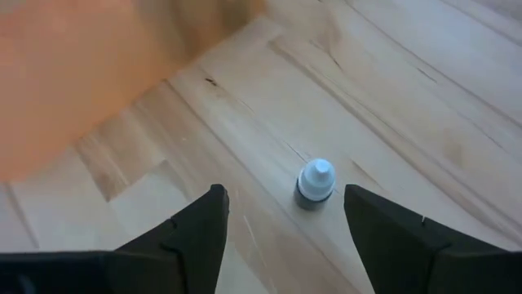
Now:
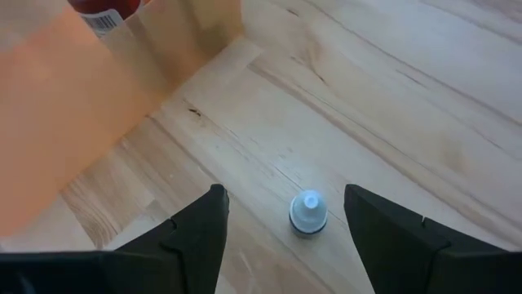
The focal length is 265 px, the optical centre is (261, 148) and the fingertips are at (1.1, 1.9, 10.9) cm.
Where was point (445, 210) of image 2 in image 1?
[440, 196]
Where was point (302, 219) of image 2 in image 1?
[311, 184]
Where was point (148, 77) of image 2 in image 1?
[170, 41]
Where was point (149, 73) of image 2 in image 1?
[172, 37]
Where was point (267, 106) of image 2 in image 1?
[282, 84]
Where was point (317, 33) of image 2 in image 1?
[338, 19]
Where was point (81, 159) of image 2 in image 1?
[95, 114]
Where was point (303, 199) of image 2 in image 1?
[314, 164]
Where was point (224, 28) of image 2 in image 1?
[248, 3]
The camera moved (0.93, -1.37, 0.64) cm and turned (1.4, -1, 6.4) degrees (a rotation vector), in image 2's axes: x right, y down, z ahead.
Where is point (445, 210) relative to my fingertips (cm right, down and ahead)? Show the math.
Match in image 1: (440, 196)
Lens distortion: small
Corrected for the turn = (440, 196) rotated by (-1.4, 1, -6.4) degrees = (452, 182)
Parallax in y = 182 − 210 = -28 px
Pixels from centre = 182 − 148 = 34 px
Depth = (focal length × move down − pixels from centre × move ahead) / parallax = (265 × (-1.37) − 34 × 0.64) / (-28) = (-363.05 − 21.76) / (-28) = -384.81 / (-28) = 13.7 cm
Right of the camera = (x − centre x) × depth / focal length = (445 − 261) × 13.7 / 265 = 9.5 cm
Down from the camera = (y − centre y) × depth / focal length = (210 − 148) × 13.7 / 265 = 3.2 cm
Offset = (right, down, depth) − fingertips = (9.5, 3.2, 13.7) − (1.1, 1.9, 10.9) = (8.4, 1.3, 2.8) cm
If I closed now, would that point be between the fingertips? no
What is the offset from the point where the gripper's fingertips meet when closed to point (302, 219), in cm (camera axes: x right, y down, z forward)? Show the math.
Match in image 1: (311, 184)
Lens distortion: small
Corrected for the turn = (311, 184) rotated by (-1.4, 1, -6.4) degrees = (320, 185)
Parallax in y = 185 − 219 = -34 px
Pixels from centre = 185 − 148 = 37 px
Depth = (focal length × move down − pixels from centre × move ahead) / parallax = (265 × (-1.37) − 37 × 0.64) / (-34) = (-363.05 − 23.68) / (-34) = -386.73 / (-34) = 11.4 cm
Right of the camera = (x − centre x) × depth / focal length = (302 − 261) × 11.4 / 265 = 1.8 cm
Down from the camera = (y − centre y) × depth / focal length = (219 − 148) × 11.4 / 265 = 3.1 cm
Offset = (right, down, depth) − fingertips = (1.8, 3.1, 11.4) − (1.1, 1.9, 10.9) = (0.7, 1.2, 0.5) cm
If I closed now, would that point be between the fingertips? maybe
